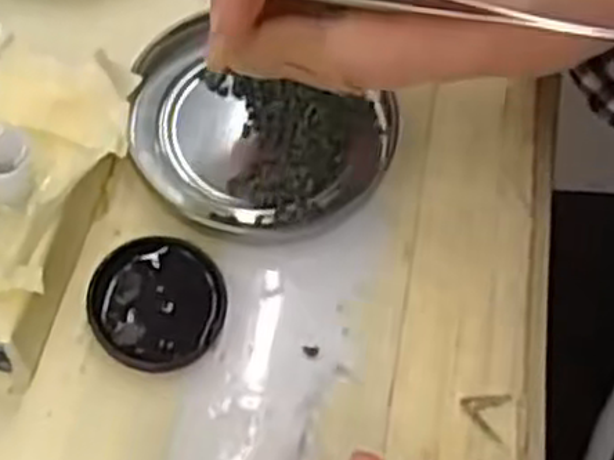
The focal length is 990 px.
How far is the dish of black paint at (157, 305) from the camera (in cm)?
26.4
